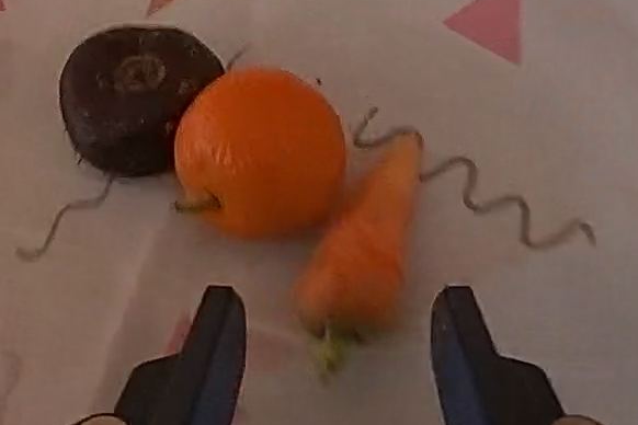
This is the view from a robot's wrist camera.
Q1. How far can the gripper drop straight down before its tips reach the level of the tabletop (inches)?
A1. 0.6 inches

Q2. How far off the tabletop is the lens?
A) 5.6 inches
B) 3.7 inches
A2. A)

